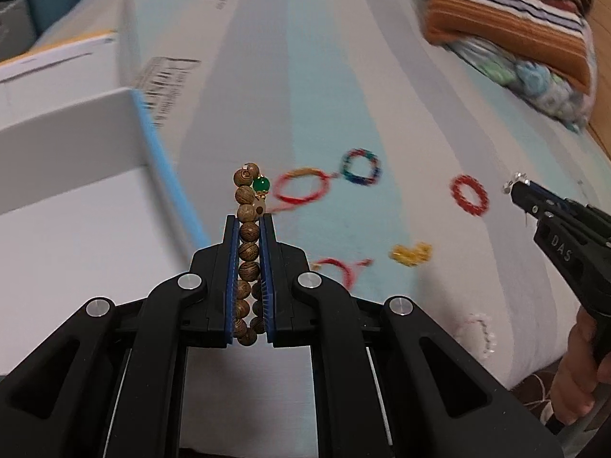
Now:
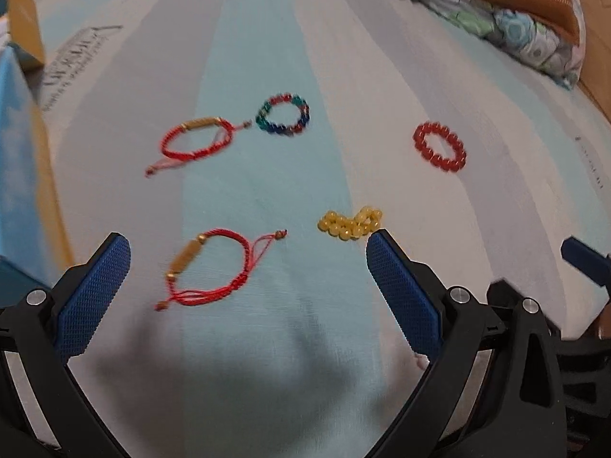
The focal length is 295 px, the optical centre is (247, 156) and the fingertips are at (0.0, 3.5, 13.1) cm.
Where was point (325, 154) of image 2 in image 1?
[392, 201]
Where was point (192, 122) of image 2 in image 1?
[295, 171]
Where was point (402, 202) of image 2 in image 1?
[443, 238]
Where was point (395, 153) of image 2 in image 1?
[438, 200]
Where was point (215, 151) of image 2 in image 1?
[317, 198]
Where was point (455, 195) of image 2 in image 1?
[479, 233]
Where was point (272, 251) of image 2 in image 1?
[363, 274]
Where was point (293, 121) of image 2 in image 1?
[368, 173]
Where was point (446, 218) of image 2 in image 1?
[472, 251]
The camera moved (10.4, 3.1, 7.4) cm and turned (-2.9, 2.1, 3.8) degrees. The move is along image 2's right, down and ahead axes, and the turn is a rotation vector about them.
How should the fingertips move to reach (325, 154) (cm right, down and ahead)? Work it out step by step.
Same point in image 1: (392, 201)
Lens distortion: too large to triangulate
Depth by eye ≈ 29.0 cm
Right of the camera ≈ 7.9 cm
Down from the camera ≈ -0.1 cm
Offset = (right, down, depth) - fingertips = (7.9, -0.1, 29.0) - (0.0, 3.5, 13.1) = (7.9, -3.6, 15.9) cm
Is that point where the fingertips would close? no
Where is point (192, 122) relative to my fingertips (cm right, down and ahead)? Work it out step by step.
Same point in image 1: (295, 171)
Lens distortion: small
Corrected for the turn = (295, 171) rotated by (2.9, -2.1, -3.8) degrees = (284, 153)
Shift in x = 284 - 192 = 92 px
Pixels from centre = 284 - 247 = 37 px
Depth = (focal length * move right - pixels from centre * move ahead) / shift = (295 * 10.4 - 37 * 7.4) / 92 = (3068 - 273.8) / 92 = 2794.2 / 92 = 30.4 cm
Right of the camera = (x - centre x) * depth / focal length = (192 - 247) * 30.4 / 295 = -5.7 cm
Down from the camera = (y - centre y) * depth / focal length = (122 - 156) * 30.4 / 295 = -3.5 cm
Offset = (right, down, depth) - fingertips = (-5.7, -3.5, 30.4) - (0.0, 3.5, 13.1) = (-5.7, -7.0, 17.3) cm
Is that point where the fingertips would close? no
